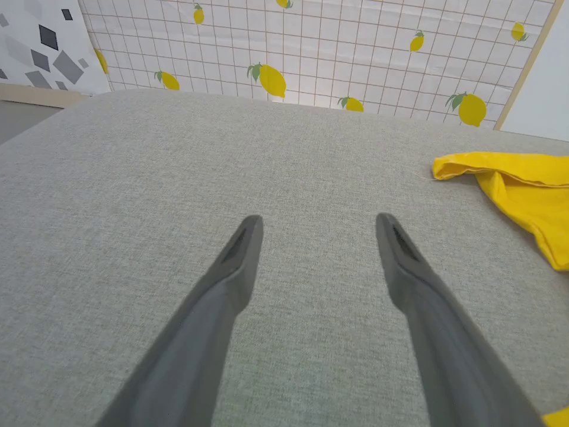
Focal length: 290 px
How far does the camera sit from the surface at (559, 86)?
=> 81 centimetres
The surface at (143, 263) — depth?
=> 19 centimetres
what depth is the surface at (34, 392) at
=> 14 centimetres
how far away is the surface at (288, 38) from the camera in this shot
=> 76 centimetres
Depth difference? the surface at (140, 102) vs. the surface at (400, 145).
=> 7 centimetres
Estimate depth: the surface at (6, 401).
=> 14 centimetres
